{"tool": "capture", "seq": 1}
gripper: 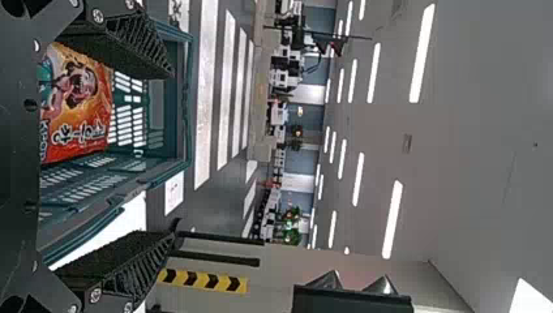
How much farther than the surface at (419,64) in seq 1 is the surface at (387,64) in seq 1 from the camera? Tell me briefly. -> By about 1.48 m.
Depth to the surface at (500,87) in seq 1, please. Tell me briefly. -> Close to 2.30 m.
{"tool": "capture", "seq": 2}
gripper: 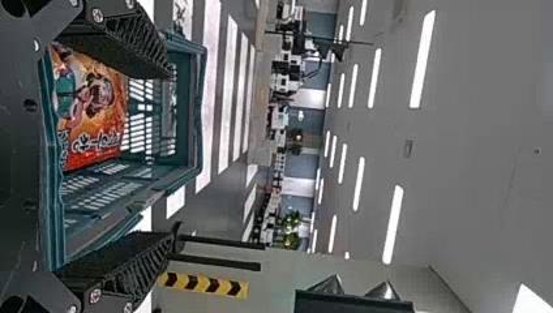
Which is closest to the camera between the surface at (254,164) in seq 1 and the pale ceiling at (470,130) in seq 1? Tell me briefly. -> the pale ceiling at (470,130) in seq 1
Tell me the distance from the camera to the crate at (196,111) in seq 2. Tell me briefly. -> It's roughly 0.45 m from the lens.
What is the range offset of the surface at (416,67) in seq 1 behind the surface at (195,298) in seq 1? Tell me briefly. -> Something like 1.51 m.
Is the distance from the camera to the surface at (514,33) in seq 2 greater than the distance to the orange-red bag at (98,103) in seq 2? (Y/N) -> Y
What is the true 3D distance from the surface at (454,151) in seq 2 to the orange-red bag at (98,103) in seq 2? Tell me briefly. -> They're about 3.26 m apart.
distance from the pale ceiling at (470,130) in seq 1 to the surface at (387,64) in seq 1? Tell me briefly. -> Best guess: 3.14 m.
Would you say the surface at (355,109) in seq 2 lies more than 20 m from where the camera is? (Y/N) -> N
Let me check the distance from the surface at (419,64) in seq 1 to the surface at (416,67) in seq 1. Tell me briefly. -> It comes to 0.08 m.
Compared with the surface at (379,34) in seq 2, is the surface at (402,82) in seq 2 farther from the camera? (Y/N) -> N
